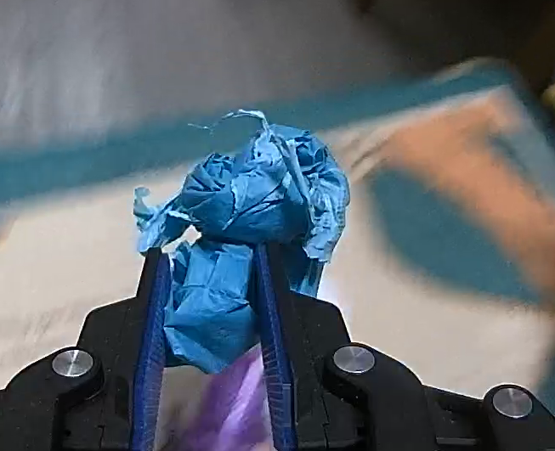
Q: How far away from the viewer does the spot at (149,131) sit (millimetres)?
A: Around 310 mm.
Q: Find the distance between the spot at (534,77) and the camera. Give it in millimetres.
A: Around 490 mm.
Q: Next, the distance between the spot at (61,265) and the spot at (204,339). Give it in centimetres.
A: Around 18.0 cm.
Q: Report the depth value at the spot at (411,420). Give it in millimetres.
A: Around 71 mm.
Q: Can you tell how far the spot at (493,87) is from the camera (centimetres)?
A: Around 36.9 cm.
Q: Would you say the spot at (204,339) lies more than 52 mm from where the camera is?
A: Yes.
